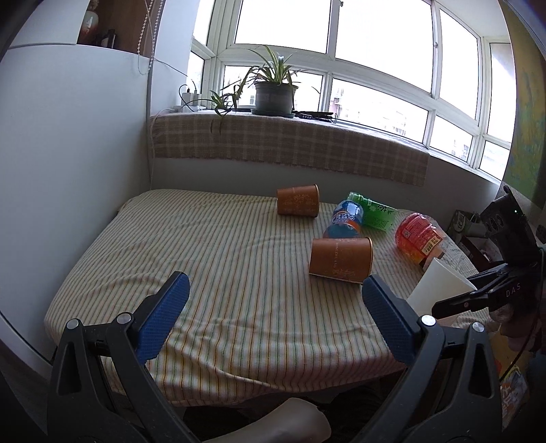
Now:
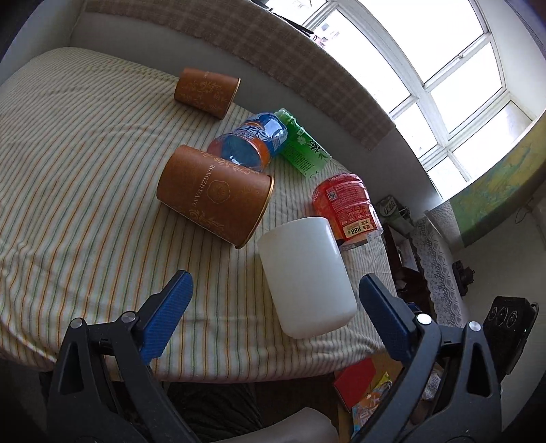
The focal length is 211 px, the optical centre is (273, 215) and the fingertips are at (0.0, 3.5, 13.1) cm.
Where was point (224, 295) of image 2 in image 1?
[365, 312]
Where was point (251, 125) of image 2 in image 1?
[341, 213]
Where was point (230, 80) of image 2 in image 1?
[311, 188]
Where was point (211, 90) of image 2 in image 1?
[302, 200]
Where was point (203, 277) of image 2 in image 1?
[350, 306]
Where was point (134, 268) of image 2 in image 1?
[309, 312]
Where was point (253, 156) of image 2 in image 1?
[352, 231]
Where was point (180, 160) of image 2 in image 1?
[318, 246]
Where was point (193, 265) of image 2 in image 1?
[342, 301]
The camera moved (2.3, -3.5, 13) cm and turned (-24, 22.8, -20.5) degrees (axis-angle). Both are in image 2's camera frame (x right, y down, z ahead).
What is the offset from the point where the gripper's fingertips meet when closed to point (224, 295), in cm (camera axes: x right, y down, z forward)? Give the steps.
Same point in image 1: (365, 312)
Lens distortion: too large to triangulate
Estimated depth ~ 16.6 cm
Right of the camera ~ -4.2 cm
Down from the camera ~ 6.7 cm
Offset = (right, down, depth) - fingertips = (-4.2, 6.7, 16.6) - (0.0, 3.5, 13.1) = (-4.2, 3.2, 3.5) cm
Between the fingers? no
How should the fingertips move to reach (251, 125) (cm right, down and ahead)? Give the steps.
Same point in image 1: (341, 213)
Lens distortion: too large to triangulate
Estimated depth ~ 22.1 cm
Right of the camera ~ -2.5 cm
Down from the camera ~ -10.2 cm
Offset = (right, down, depth) - fingertips = (-2.5, -10.2, 22.1) - (0.0, 3.5, 13.1) = (-2.5, -13.7, 9.0) cm
Between the fingers? no
